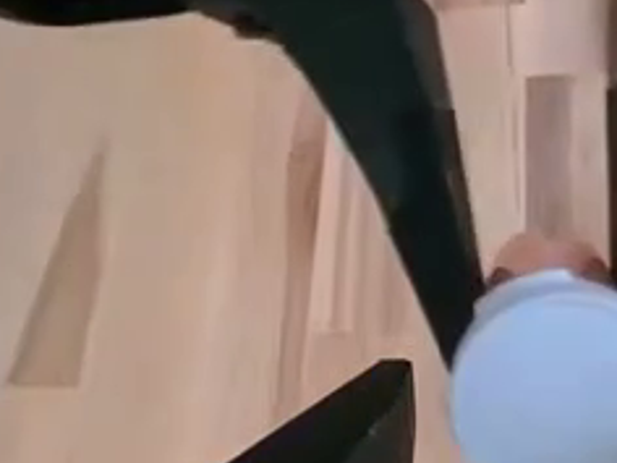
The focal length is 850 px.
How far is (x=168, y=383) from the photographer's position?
0.35 metres

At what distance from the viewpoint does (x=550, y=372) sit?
0.10 meters

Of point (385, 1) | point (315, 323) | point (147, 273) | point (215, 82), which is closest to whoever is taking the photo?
point (385, 1)

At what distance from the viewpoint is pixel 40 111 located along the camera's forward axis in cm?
42.9

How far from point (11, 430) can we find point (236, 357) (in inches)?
3.65

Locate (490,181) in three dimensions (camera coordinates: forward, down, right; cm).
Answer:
(33.8, -2.0, 7.4)

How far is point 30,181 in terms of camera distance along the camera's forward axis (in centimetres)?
41.3

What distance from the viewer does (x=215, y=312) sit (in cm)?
35.6

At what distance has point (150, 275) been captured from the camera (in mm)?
373

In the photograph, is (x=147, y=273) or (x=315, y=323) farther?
(x=147, y=273)

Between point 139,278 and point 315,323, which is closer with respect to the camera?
point 315,323

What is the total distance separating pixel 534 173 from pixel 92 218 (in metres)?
0.19

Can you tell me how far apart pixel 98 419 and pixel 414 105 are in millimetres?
266

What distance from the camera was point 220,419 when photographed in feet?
1.10

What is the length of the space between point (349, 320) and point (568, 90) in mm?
131

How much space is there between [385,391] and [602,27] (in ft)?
0.98

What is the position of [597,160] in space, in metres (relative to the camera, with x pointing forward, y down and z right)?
(0.326, -0.029, 0.115)

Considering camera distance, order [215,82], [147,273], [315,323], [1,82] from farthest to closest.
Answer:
[1,82] → [215,82] → [147,273] → [315,323]

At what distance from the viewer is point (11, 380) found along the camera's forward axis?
37.4cm

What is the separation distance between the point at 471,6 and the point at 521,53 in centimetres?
3.5

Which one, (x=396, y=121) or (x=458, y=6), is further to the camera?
(x=458, y=6)

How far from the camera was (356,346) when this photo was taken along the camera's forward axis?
1.081ft

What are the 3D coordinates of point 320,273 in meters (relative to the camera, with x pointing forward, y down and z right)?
(0.348, 0.017, 0.006)
